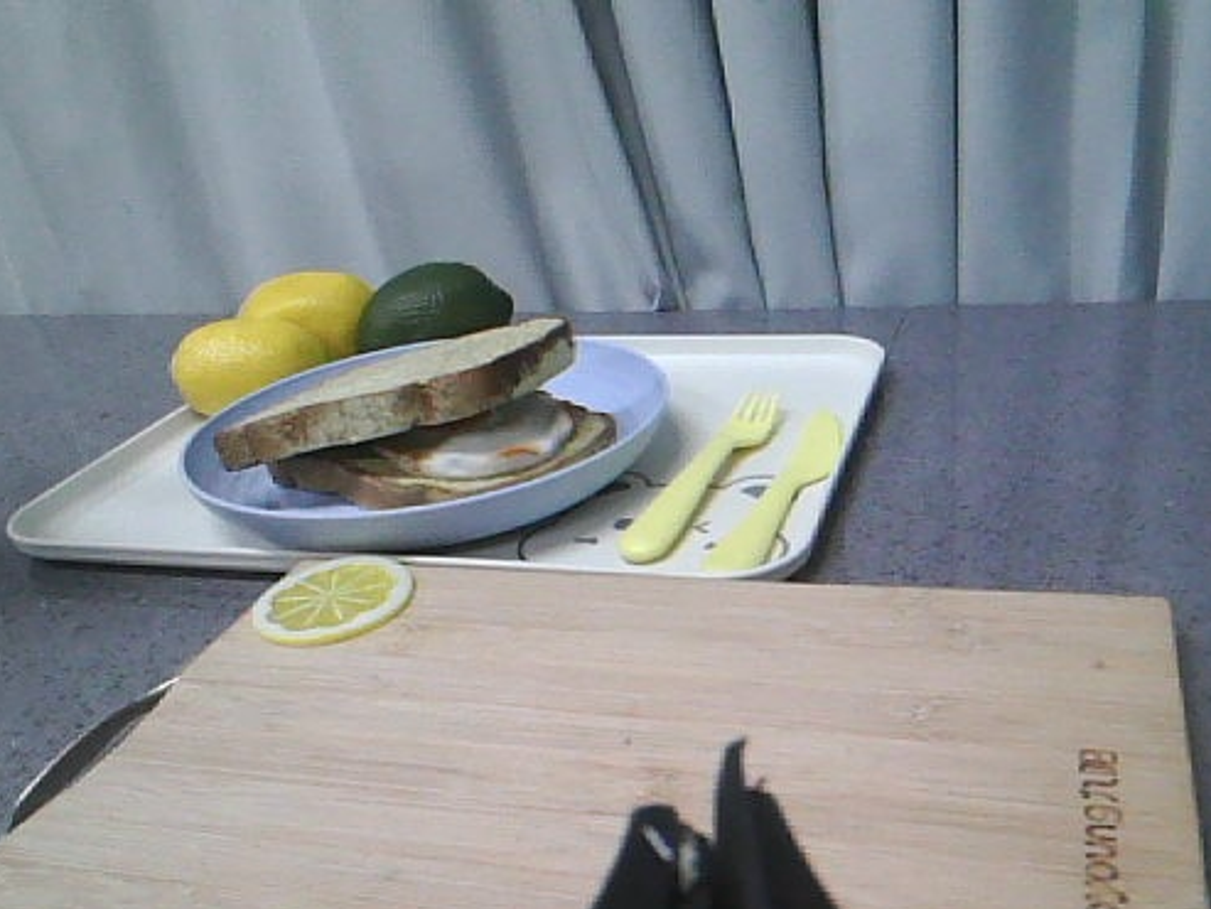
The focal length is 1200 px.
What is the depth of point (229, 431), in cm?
53.3
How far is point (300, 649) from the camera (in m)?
0.424
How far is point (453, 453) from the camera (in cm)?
50.1
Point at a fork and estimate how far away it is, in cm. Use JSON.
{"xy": [657, 529], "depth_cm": 48.4}
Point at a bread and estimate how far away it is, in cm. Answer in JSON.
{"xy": [438, 382], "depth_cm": 48.7}
